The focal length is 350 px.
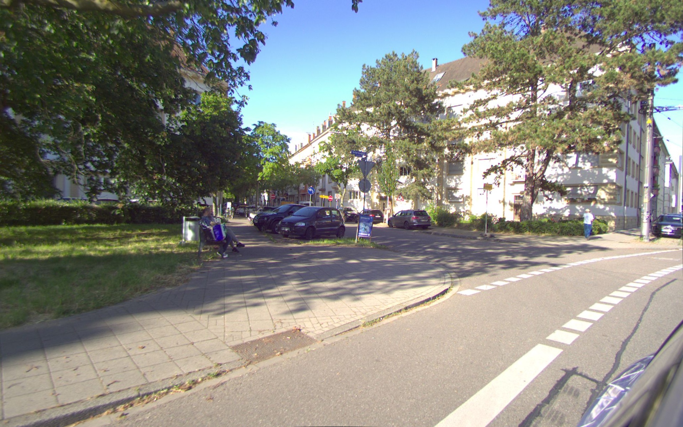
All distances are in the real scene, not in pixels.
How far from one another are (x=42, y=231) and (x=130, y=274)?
1242 centimetres

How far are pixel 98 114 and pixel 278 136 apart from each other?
1312 inches

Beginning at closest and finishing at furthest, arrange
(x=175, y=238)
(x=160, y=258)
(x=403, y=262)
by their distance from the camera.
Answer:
(x=160, y=258)
(x=403, y=262)
(x=175, y=238)

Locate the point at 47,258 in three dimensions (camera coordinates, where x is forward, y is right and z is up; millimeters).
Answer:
(7434, -6085, -1003)

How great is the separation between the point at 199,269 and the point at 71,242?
23.2ft

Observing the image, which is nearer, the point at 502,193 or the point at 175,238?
the point at 175,238

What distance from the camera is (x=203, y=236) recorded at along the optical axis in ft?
27.7

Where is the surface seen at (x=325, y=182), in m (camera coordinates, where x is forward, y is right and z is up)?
(63.12, -2.01, 4.69)

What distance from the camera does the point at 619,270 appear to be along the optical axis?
367 inches

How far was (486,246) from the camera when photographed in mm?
14930

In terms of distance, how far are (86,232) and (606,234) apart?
29.6 metres

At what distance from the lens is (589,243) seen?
17.9 m

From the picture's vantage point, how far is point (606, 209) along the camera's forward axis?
30.8m

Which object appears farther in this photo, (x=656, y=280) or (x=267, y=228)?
(x=267, y=228)

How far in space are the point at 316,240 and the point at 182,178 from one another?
19.9ft

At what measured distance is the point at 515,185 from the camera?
36604 mm

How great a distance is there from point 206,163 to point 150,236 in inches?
179

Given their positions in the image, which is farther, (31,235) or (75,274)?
(31,235)

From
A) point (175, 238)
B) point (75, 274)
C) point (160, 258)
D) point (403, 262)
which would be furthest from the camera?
point (175, 238)

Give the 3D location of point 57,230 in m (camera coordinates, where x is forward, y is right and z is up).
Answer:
(15.09, -11.95, -0.88)

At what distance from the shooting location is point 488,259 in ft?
36.7

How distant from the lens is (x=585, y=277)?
833 cm

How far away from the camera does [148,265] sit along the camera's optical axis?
6927mm
